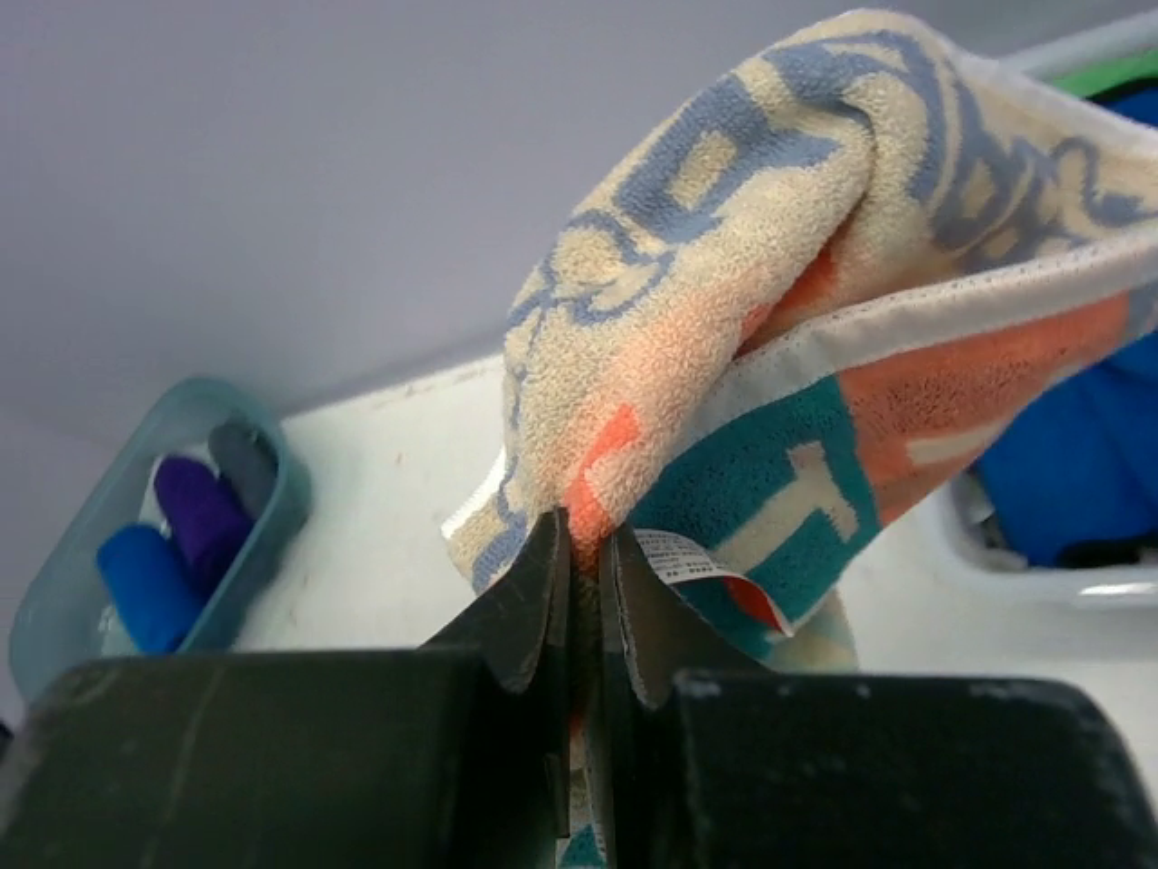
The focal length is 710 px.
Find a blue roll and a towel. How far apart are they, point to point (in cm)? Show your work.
Blue roll: at (154, 598), depth: about 66.6 cm
Towel: at (878, 236), depth: about 12.9 cm
Difference across the image: about 50.1 cm
Depth difference = 66.6 - 12.9 = 53.7 cm
Total distance = sqrt(difference across the image^2 + depth difference^2) = sqrt(50.1^2 + 53.7^2) = 73.4 cm
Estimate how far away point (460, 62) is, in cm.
43.6
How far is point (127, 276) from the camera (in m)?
0.610
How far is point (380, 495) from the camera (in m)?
0.699
